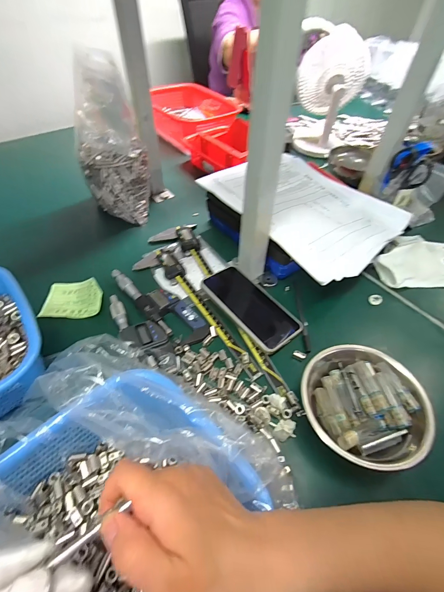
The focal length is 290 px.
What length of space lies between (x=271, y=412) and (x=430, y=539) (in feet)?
0.532

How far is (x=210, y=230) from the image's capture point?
567 mm

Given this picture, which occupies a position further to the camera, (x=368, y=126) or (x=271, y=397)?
(x=368, y=126)

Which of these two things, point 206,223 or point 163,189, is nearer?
point 206,223

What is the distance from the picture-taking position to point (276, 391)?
1.164 feet

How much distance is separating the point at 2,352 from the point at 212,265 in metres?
0.309

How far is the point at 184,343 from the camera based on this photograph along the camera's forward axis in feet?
1.299

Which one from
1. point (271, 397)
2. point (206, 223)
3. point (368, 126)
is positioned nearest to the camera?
point (271, 397)

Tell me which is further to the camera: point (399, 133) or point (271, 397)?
point (399, 133)

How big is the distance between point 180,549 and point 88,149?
0.590 meters

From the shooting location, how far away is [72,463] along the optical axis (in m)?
0.292

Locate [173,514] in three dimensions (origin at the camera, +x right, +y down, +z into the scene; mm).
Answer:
(-28, 126, 170)

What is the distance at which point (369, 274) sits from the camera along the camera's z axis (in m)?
0.501

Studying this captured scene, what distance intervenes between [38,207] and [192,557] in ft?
4.217

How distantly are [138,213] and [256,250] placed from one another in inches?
10.73

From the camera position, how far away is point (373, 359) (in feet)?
1.141

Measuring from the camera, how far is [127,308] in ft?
1.466

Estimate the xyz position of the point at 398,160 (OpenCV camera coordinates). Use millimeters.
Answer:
(281, -216, 467)

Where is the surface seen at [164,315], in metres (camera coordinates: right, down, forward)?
(-0.085, 0.028, 0.437)

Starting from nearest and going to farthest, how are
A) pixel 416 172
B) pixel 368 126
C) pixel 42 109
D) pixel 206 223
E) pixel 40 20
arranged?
pixel 416 172 → pixel 206 223 → pixel 368 126 → pixel 40 20 → pixel 42 109

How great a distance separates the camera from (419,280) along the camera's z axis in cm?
47.3

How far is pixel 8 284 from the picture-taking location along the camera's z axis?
0.380 m

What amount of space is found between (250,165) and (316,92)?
582mm
